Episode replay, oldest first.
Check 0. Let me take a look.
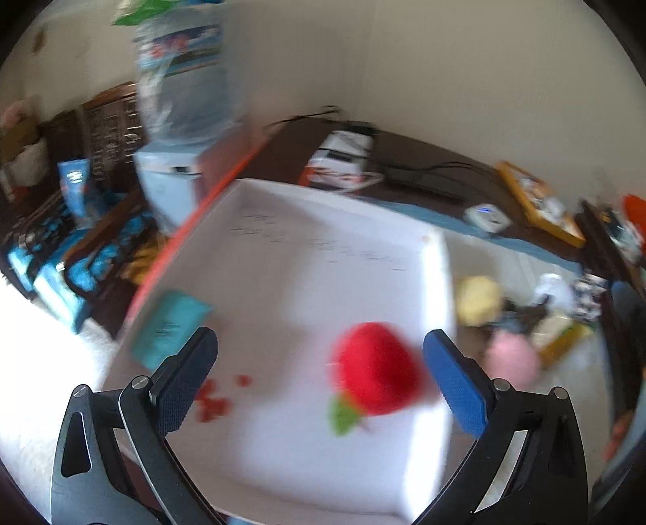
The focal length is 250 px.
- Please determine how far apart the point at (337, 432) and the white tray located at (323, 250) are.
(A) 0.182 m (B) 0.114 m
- A
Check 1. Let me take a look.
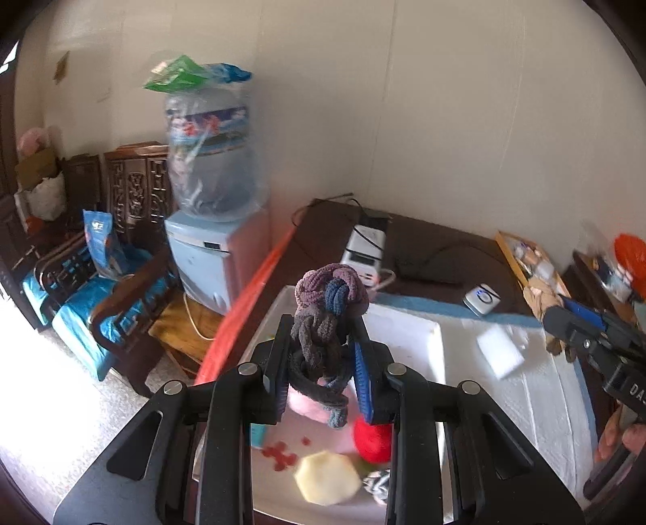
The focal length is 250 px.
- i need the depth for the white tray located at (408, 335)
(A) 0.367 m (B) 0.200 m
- A
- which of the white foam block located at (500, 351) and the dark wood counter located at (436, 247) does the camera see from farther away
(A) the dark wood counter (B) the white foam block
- A
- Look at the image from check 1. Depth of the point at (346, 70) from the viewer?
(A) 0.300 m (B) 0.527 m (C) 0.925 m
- B
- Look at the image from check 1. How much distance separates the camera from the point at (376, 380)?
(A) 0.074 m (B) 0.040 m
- A
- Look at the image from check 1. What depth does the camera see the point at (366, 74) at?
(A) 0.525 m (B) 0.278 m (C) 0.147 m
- A
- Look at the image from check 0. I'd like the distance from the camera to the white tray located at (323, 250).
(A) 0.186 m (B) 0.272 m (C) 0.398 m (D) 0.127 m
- B
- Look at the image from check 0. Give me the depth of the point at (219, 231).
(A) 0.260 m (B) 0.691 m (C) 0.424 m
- A
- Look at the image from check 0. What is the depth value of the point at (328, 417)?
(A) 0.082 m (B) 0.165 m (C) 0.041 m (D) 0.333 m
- B
